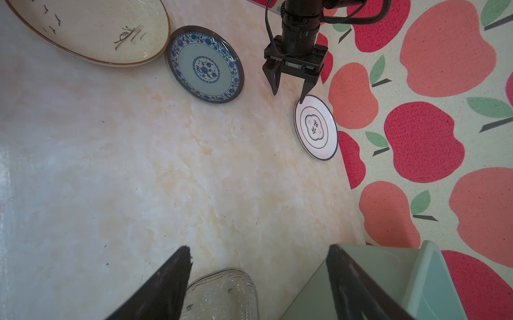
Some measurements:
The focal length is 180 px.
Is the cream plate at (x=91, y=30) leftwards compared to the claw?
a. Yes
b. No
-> a
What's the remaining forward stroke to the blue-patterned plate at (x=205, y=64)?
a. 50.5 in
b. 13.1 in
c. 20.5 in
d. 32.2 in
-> b
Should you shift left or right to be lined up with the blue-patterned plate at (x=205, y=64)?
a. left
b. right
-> a
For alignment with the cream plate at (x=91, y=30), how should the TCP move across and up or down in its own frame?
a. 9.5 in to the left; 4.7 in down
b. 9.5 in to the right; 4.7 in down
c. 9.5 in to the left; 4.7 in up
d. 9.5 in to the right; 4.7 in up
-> c
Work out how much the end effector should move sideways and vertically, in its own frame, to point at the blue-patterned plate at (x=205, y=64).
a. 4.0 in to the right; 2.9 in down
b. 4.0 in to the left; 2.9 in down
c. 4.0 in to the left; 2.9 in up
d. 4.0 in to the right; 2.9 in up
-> c
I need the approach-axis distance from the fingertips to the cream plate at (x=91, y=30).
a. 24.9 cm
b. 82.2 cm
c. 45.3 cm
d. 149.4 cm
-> a
